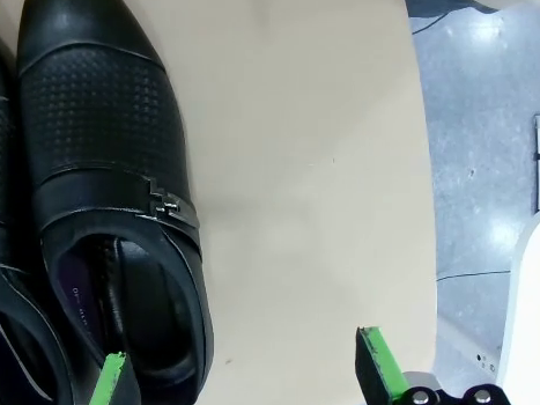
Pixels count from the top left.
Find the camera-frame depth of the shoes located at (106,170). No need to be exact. around 19 cm
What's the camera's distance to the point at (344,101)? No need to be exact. around 28 cm
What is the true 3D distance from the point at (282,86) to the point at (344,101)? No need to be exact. around 4 cm
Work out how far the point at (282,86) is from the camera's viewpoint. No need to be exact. around 27 cm
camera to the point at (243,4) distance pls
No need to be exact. around 26 cm
